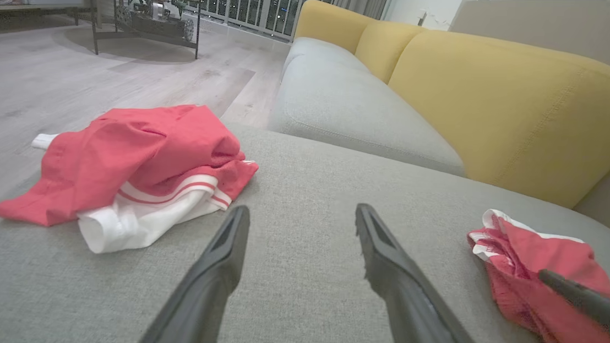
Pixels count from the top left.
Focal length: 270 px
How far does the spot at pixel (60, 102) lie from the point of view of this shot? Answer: Somewhere near 1.0 m.
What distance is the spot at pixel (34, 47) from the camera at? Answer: 1.4 m from the camera.
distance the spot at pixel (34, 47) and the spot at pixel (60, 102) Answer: Approximately 0.8 m.
